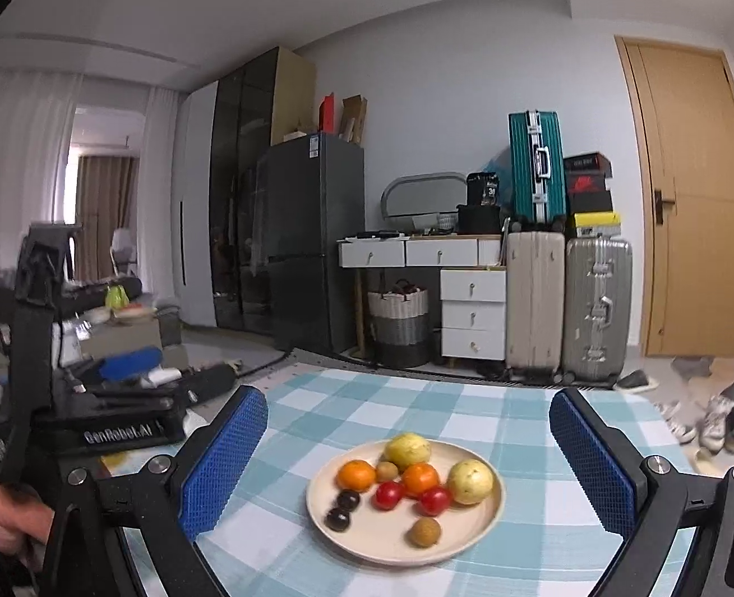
> The spot at pixel 431,321 or the spot at pixel 123,320: which one is nearer the camera?
spot at pixel 123,320
> The spot at pixel 379,78 or the spot at pixel 526,542: which one is nearer the camera?
spot at pixel 526,542
> The spot at pixel 301,203 or the spot at pixel 383,499: which one is nearer the camera?
spot at pixel 383,499
> Where along the depth axis is the spot at pixel 661,314, counting from the camera, in metres? Roughly is fine. Just the number.
1.6
